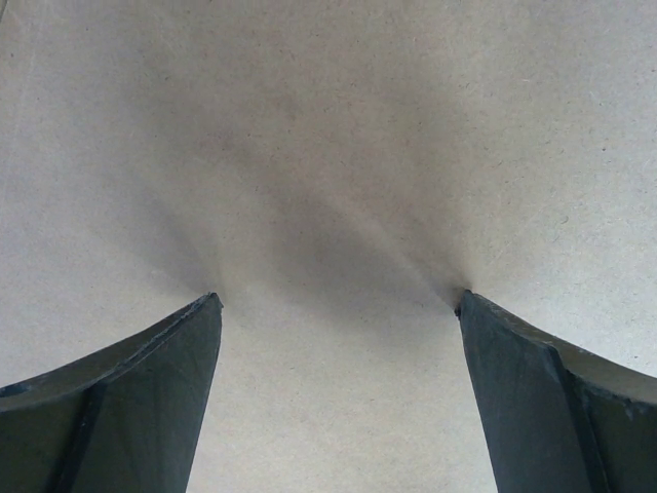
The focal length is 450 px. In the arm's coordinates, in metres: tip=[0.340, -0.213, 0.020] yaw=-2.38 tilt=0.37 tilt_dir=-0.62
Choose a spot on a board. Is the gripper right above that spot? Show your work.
Board: at (347, 154)
Where the gripper would land: (341, 297)
Offset right in the image: about 0.002 m
Offset up in the image: about 0.051 m
Image right, in the arm's axes = (cos(yaw), sin(yaw)) = (cos(-2.38), sin(-2.38)) = (-0.724, -0.690)
Image up, in the arm's axes = (-sin(yaw), cos(yaw)) = (0.690, -0.724)
Move = offset right * image right + offset up * image up = 0.002 * (-0.724, -0.690) + 0.051 * (0.690, -0.724) = (0.034, -0.038) m
New position = tip + move = (0.340, -0.213) + (0.034, -0.038) = (0.374, -0.251) m
Length of the move = sqrt(0.034^2 + (-0.038)^2) = 0.051 m
Lined up (within 0.02 m)? 0.051 >= 0.02, so no
